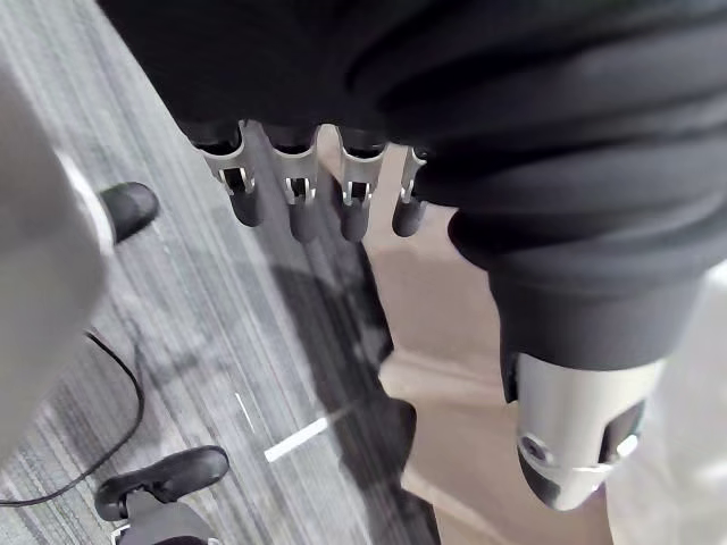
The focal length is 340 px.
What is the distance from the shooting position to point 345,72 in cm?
6.1

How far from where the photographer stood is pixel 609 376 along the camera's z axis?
6.9 cm

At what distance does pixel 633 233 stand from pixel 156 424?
0.68 meters

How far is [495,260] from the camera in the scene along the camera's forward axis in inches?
2.69

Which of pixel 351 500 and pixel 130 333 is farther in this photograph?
pixel 351 500

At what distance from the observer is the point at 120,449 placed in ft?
1.76

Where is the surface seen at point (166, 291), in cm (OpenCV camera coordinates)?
(-33.2, 1.4, 55.7)

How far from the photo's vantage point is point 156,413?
1.826 ft

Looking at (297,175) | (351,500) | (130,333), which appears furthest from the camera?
(351,500)

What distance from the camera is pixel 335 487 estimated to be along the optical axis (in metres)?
0.71

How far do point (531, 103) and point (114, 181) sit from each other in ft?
2.09

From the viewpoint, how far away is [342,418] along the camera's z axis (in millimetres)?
714

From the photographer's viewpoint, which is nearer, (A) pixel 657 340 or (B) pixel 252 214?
(A) pixel 657 340

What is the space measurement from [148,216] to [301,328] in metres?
0.32

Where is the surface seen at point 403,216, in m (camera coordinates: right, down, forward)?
(0.015, -0.029, 0.151)

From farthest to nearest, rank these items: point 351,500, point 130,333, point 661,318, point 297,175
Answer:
1. point 351,500
2. point 130,333
3. point 297,175
4. point 661,318

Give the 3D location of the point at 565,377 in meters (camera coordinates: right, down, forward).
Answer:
(0.042, 0.020, 0.074)

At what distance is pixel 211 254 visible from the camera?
1.926ft

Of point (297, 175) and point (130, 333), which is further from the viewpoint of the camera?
point (130, 333)

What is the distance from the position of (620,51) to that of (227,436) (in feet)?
2.31

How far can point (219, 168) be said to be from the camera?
130 millimetres

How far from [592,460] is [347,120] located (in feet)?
0.32

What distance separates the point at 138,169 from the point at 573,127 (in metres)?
0.64
